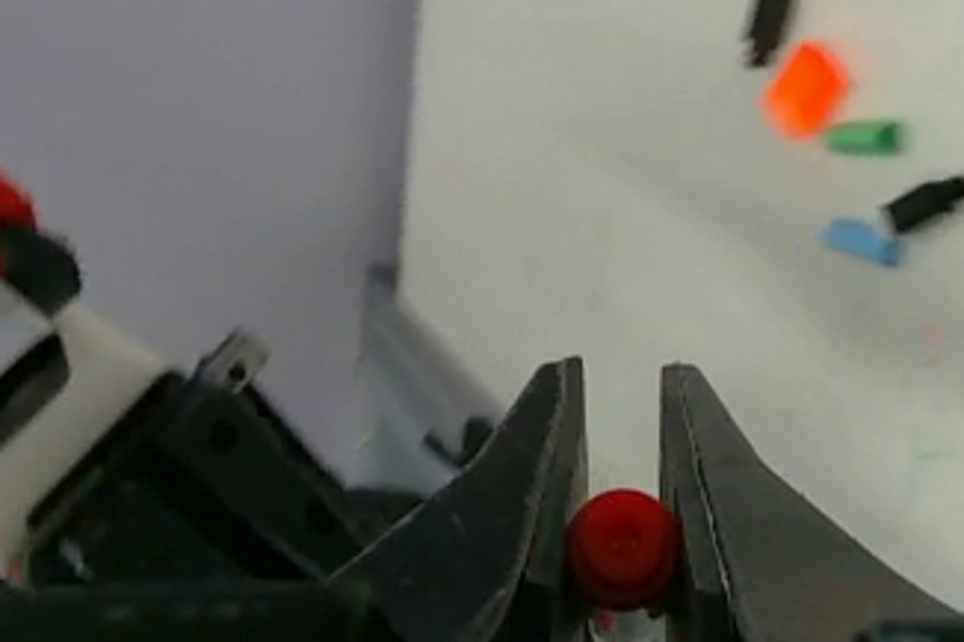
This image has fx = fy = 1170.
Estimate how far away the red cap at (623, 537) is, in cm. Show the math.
Physical size ≈ 1.0 cm
Edge pixels: (623, 489), (623, 607)
Apparent size = 607 - 489 = 118 px
Distance from the camera = focal length × physical size / apparent size = 1170 × 1.0 / 118 = 9.9 cm
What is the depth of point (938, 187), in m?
0.401
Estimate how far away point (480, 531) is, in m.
0.093
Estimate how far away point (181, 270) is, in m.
0.808
